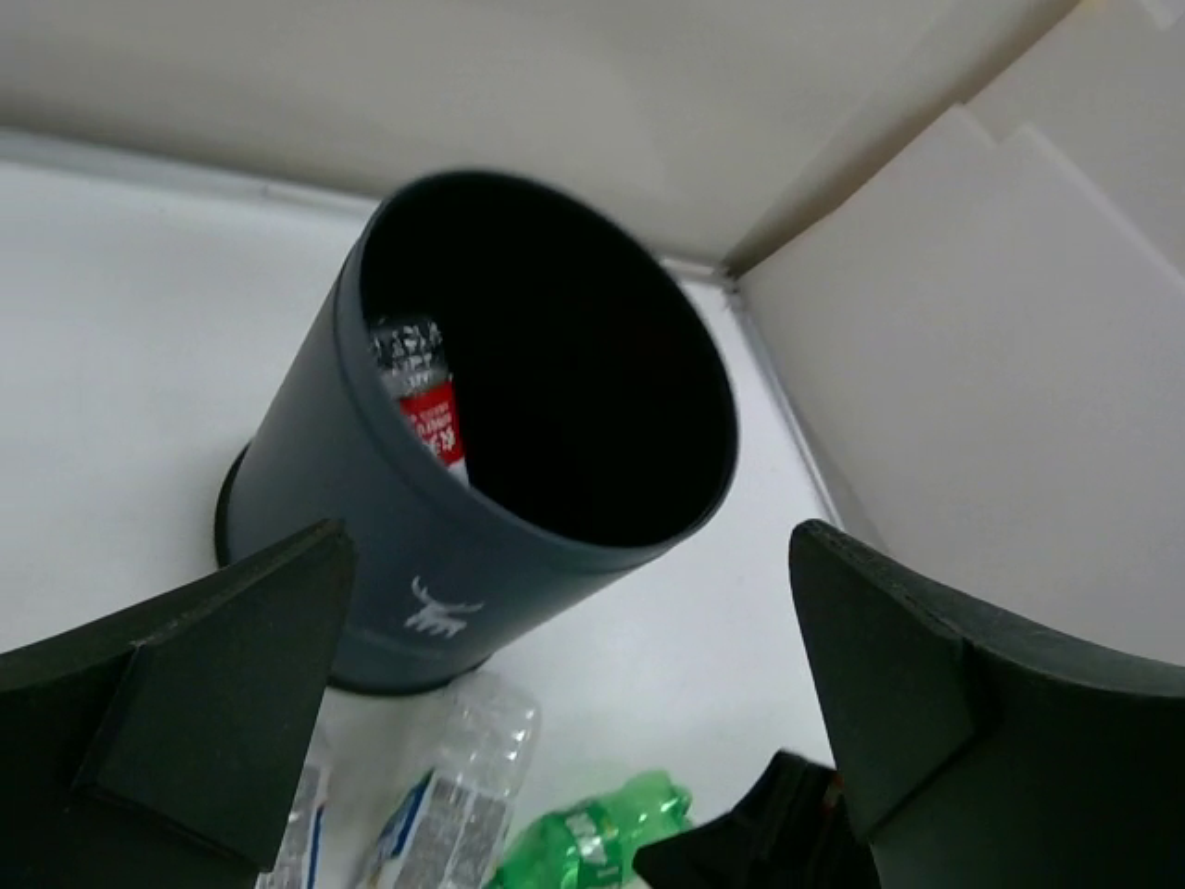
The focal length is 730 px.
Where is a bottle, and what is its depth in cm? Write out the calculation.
Location: (441, 841)
Edge pixels: (422, 778), (508, 821)
Size in the image = sqrt((508 - 422)^2 + (821 - 778)^2) = 96 px
Actual size ≈ 5.7 cm
Distance = focal length * actual size / size in the image = 730 * 5.7 / 96 = 43.3 cm
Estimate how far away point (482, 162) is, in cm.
71.9
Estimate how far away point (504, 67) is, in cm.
63.0
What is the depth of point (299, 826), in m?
0.369
